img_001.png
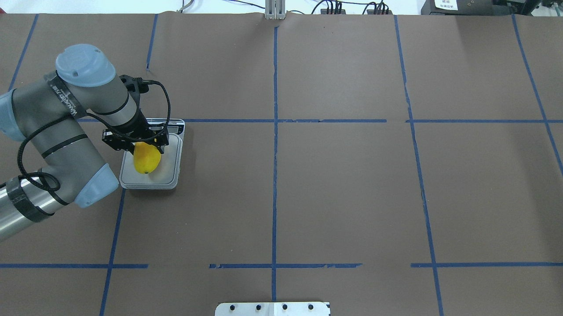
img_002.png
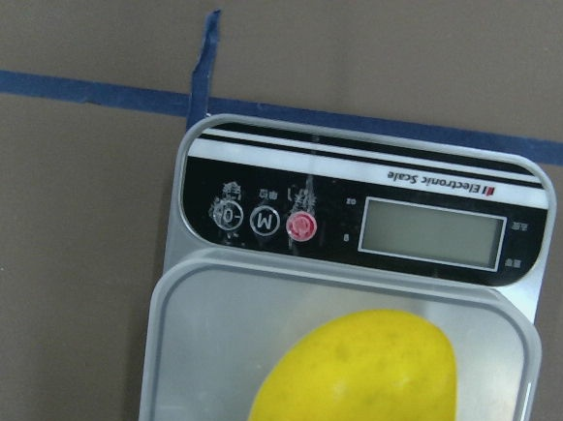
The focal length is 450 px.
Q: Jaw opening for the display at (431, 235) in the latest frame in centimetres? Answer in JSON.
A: {"estimate_cm": 2.1}
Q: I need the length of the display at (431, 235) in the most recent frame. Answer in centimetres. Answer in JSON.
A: {"estimate_cm": 5.5}
